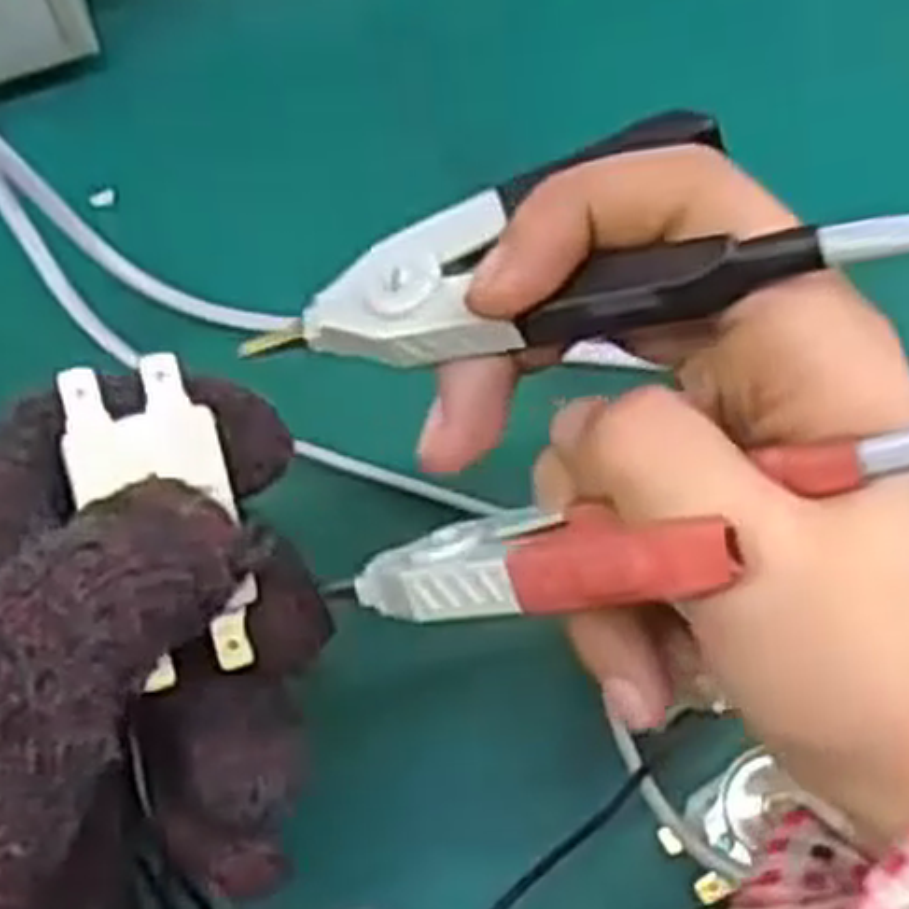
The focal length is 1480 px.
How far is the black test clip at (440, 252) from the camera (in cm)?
25.2
